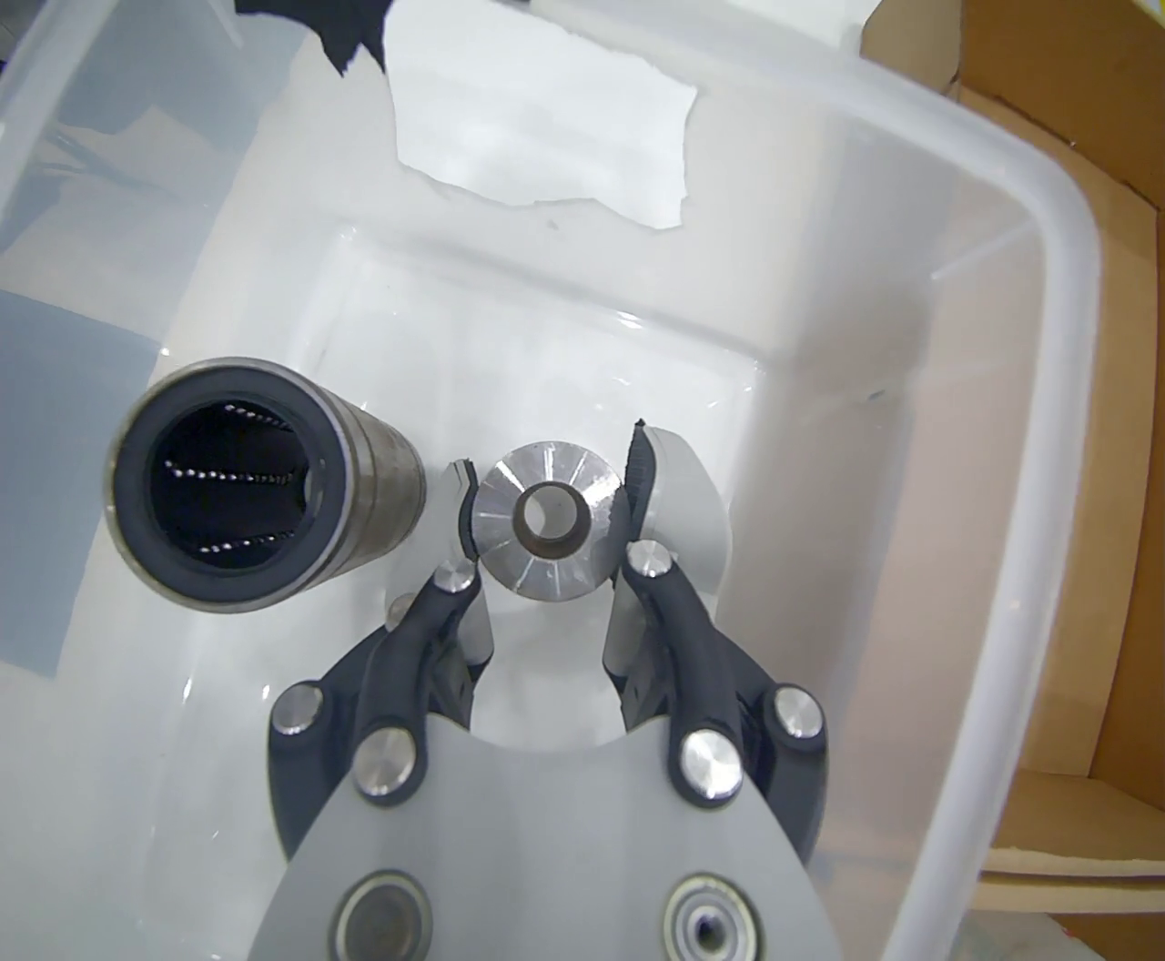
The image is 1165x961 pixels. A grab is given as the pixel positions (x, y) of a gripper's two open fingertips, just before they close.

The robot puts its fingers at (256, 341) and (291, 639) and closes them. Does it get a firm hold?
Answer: Yes

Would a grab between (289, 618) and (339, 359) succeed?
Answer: Yes

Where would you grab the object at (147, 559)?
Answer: [[299, 626], [306, 348]]

